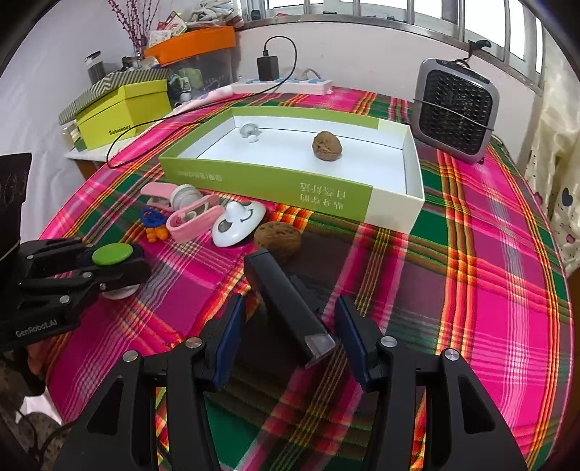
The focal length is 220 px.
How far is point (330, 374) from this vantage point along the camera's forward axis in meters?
0.10

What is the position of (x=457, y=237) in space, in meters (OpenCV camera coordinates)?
(0.141, -0.004, 0.147)

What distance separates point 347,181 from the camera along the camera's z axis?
5.41 inches

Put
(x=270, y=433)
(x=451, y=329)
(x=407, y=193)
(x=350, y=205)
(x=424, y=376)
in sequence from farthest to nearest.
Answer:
(x=407, y=193)
(x=350, y=205)
(x=451, y=329)
(x=270, y=433)
(x=424, y=376)

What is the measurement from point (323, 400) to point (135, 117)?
561 millimetres

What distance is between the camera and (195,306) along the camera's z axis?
0.13 m

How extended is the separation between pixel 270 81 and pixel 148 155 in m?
0.34

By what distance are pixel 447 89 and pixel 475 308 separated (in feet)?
0.81

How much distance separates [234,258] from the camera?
0.492ft

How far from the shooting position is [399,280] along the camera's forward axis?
131 millimetres

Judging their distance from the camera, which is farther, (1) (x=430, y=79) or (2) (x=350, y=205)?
(1) (x=430, y=79)

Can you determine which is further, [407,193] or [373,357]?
[407,193]

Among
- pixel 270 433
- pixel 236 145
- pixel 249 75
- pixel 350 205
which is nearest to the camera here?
pixel 270 433

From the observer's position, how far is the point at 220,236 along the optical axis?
0.14 m

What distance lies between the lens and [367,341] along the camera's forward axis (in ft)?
0.25

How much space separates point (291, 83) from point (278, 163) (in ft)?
1.06

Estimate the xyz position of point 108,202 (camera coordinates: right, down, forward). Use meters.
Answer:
(-0.233, -0.052, 0.216)

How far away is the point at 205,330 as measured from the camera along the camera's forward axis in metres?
0.08

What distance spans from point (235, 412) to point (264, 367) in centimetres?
3.1

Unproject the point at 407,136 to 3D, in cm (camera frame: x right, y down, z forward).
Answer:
(13.3, -11.9, 20.4)

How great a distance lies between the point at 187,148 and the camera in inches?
8.73

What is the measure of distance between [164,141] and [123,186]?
112 millimetres

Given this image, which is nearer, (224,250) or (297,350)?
(297,350)
